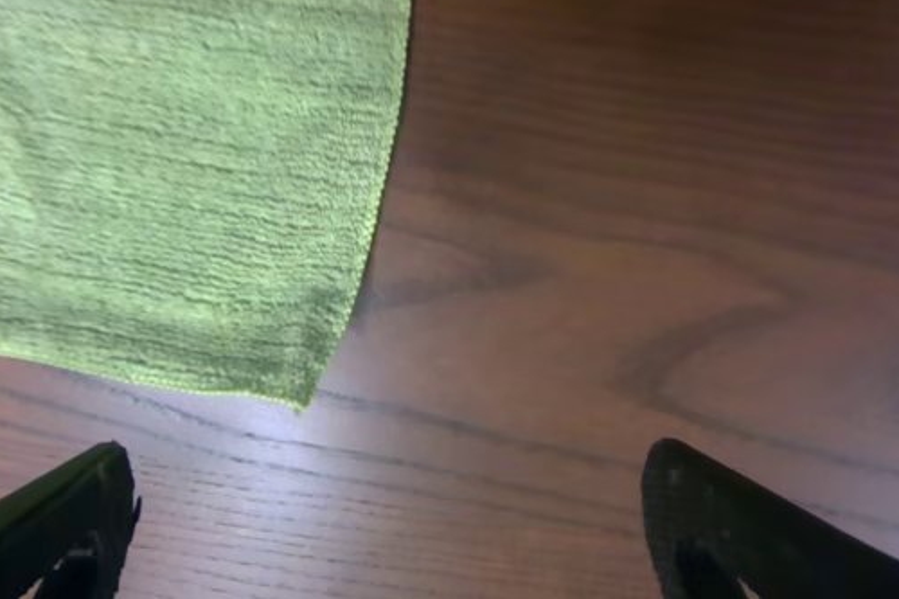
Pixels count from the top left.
Measured from the fingertips in the gripper frame, the green cloth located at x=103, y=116 lies 9.0 centimetres to the left, 3.9 centimetres up and 11.9 centimetres forward.
